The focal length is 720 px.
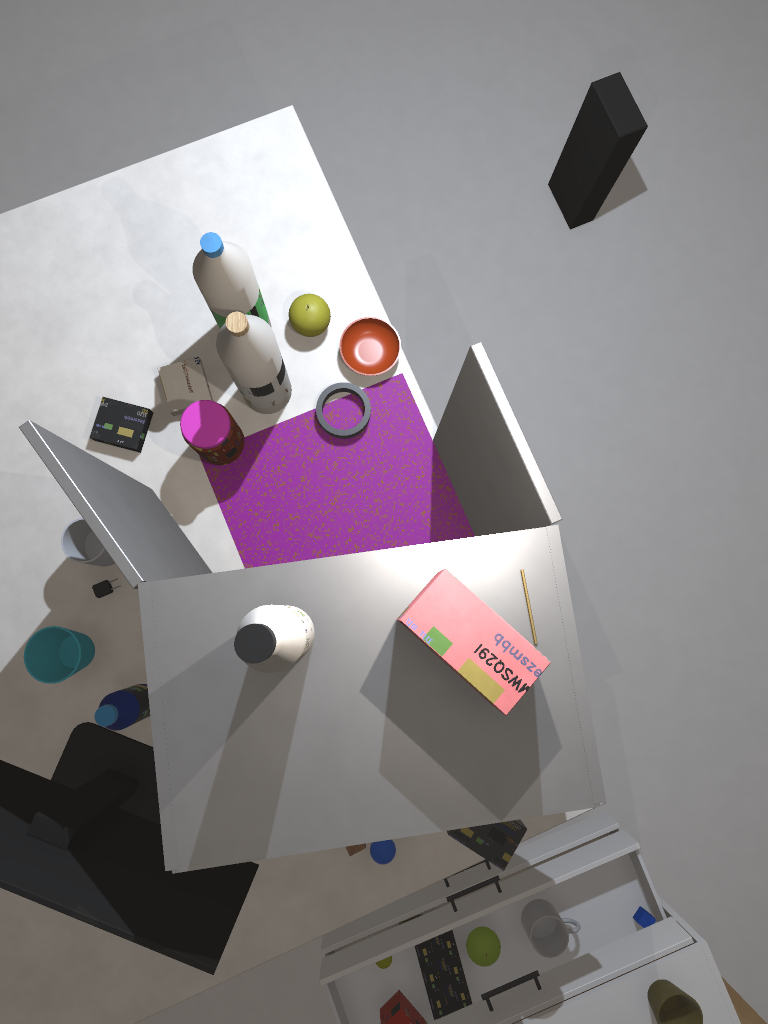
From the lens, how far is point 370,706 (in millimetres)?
769

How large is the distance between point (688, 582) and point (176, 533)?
163.2cm

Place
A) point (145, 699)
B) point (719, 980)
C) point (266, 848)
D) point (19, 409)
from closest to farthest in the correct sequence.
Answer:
point (266, 848) → point (145, 699) → point (19, 409) → point (719, 980)

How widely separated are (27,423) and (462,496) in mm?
687

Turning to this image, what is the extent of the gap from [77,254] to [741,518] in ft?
6.42

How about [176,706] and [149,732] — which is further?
[149,732]

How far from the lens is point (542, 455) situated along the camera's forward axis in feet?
7.33

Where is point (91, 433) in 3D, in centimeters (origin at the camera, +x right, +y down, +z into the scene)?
(-50.7, -13.6, 125.0)

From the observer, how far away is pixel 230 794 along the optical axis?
0.75 metres

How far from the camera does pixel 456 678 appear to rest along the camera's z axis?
2.542ft

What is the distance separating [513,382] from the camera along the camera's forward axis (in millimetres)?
2265

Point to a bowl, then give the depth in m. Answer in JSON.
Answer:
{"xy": [370, 346], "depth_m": 1.307}

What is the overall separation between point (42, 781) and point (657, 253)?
225.0 centimetres

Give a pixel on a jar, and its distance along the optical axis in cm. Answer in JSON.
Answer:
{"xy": [212, 432], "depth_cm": 114.5}

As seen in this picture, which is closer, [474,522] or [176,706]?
[176,706]

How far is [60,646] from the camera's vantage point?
122.2 centimetres

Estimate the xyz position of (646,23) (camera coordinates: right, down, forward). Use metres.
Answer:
(0.891, -1.658, 2.446)

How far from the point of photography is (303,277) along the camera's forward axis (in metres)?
1.33

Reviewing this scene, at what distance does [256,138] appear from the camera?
1.36 metres
